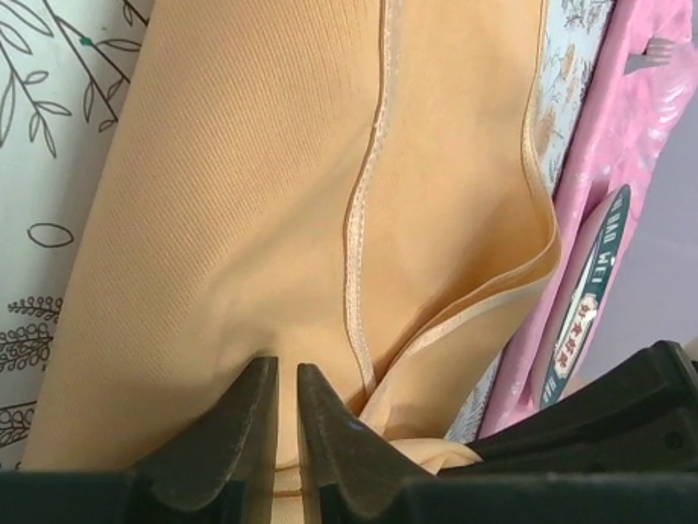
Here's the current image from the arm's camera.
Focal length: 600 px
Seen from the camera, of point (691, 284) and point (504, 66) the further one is point (691, 284).
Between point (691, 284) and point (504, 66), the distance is 613 mm.
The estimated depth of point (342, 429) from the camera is 96 mm.
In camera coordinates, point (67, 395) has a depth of 96 mm.
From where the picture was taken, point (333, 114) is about 139 mm away.
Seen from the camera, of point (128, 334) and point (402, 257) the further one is point (402, 257).
